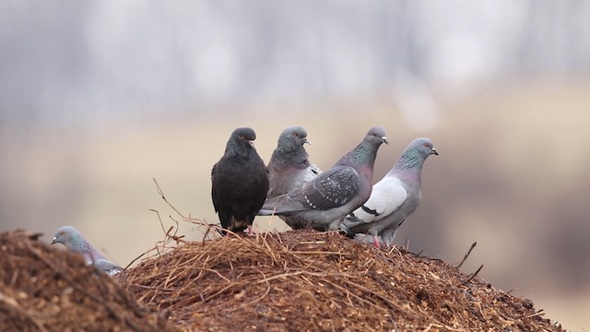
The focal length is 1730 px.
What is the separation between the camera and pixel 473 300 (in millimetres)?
15172

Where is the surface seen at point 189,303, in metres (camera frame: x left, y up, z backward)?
(0.74, -0.97, -12.13)

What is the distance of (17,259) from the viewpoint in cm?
827

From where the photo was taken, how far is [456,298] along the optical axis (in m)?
14.5

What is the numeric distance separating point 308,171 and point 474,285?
381 centimetres

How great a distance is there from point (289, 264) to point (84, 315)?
17.2ft

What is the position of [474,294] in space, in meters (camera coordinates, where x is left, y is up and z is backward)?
(-1.62, -1.16, -15.59)

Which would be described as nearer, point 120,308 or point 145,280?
point 120,308

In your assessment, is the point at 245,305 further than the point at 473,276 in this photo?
No

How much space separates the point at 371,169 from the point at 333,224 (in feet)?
2.73

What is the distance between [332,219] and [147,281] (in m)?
5.24

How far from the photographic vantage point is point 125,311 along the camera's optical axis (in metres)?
8.43

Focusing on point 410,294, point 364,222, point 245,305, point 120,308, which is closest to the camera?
point 120,308

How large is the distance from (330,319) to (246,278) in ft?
3.84

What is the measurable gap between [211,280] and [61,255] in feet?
13.8

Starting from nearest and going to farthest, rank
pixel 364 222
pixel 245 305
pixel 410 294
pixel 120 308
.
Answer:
pixel 120 308, pixel 245 305, pixel 410 294, pixel 364 222

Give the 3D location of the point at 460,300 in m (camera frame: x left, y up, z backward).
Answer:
(-1.39, -1.13, -14.48)

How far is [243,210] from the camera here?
17.6 meters

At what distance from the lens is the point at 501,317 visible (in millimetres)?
15156

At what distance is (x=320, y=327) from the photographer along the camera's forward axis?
445 inches

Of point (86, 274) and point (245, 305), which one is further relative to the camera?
point (245, 305)

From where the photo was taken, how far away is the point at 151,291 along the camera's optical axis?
42.1 feet

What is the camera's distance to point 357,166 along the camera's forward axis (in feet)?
61.7
